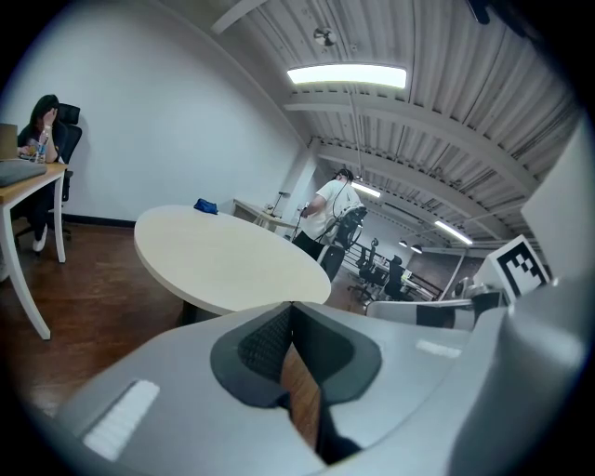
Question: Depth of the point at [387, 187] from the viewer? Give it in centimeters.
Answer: I'd estimate 348.6 centimeters.

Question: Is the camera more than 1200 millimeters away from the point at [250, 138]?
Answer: yes

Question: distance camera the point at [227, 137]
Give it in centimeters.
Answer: I'd say 158.6 centimeters.

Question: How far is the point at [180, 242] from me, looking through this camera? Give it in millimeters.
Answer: That's 376 millimeters.

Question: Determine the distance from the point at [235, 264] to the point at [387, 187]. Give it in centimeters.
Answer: Close to 443.9 centimeters.

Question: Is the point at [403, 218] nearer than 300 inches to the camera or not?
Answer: yes

